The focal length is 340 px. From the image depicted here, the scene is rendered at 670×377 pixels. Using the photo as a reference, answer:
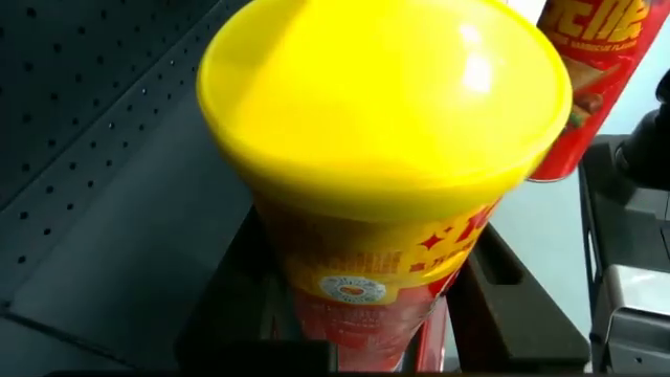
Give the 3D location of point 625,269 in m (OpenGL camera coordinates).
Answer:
(0.316, -0.079, -0.377)

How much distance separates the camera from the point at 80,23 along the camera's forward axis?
27.1 centimetres

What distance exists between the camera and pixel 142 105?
0.346 m

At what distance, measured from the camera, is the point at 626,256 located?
38.9cm

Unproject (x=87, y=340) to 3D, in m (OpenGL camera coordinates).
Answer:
(-0.168, -0.098, -0.238)

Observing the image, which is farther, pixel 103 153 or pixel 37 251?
pixel 103 153

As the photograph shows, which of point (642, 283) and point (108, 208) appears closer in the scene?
point (108, 208)

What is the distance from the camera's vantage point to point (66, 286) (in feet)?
0.855

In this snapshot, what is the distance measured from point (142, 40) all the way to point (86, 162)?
128 millimetres

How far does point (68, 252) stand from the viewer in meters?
0.277

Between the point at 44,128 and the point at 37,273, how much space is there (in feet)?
0.365

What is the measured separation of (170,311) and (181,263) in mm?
37

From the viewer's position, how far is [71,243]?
282 millimetres

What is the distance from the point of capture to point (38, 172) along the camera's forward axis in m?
0.261

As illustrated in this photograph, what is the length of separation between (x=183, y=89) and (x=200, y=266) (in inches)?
9.01

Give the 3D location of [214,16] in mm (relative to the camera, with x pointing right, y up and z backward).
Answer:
(-148, 223, -427)

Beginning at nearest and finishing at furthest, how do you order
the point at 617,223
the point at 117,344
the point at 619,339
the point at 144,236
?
the point at 117,344 → the point at 144,236 → the point at 619,339 → the point at 617,223

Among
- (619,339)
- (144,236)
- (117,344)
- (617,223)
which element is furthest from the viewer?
(617,223)

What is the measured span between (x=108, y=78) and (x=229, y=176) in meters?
0.134

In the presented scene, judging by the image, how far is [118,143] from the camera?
0.325 metres

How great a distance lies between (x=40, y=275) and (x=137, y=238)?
0.236ft

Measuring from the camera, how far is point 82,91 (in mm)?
283

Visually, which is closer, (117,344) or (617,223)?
(117,344)
